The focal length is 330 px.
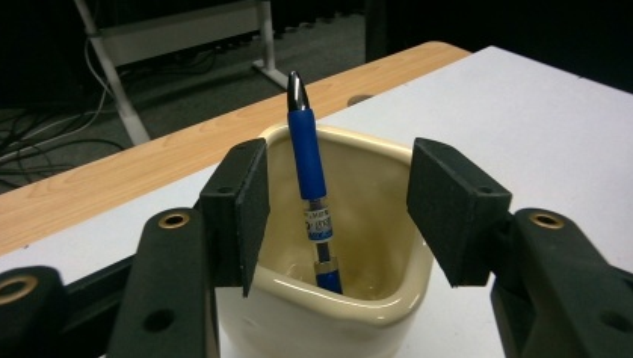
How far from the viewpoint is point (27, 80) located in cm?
127.9

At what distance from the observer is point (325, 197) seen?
127 mm

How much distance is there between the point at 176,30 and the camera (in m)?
1.428

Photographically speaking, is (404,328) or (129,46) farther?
(129,46)

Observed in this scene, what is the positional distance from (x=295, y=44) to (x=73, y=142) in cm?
136.7

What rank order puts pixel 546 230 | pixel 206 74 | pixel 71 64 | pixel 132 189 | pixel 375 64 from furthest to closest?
pixel 206 74 → pixel 71 64 → pixel 375 64 → pixel 132 189 → pixel 546 230

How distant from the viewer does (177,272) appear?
0.191ft

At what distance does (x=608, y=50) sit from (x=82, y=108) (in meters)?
1.895

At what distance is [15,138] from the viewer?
1.391 metres

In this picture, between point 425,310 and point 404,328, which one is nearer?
point 404,328

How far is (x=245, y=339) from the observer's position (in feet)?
0.455

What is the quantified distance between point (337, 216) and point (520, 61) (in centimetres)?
43.4

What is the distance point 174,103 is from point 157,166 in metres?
1.426

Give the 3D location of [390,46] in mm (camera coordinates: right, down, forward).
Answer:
(306, -549, 1356)

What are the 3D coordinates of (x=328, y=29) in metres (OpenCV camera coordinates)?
(0.086, -1.057, 2.319)

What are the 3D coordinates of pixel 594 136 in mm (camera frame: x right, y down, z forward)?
(282, -43, 331)

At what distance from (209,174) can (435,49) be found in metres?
0.434

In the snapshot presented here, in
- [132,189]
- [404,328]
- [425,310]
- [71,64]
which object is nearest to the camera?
[404,328]

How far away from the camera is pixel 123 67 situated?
1773 millimetres

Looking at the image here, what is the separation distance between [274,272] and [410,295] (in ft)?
0.131

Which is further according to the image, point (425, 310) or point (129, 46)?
point (129, 46)

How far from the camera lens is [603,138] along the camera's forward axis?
1.082ft

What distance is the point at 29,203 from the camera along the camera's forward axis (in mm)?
287
